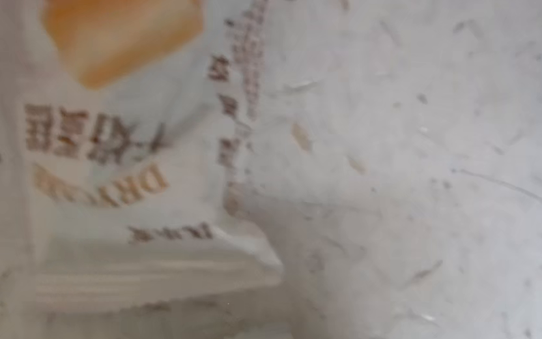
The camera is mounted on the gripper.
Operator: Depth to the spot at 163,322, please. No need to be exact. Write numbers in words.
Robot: four inches
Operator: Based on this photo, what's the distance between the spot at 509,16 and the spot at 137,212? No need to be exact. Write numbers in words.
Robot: three inches
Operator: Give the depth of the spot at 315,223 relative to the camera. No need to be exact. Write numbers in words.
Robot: four inches
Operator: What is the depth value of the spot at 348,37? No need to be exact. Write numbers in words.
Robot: four inches
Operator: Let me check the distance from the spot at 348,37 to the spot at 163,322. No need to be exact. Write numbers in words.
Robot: three inches
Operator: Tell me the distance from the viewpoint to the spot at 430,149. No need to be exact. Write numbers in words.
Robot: four inches
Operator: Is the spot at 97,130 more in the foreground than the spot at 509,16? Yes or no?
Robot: yes
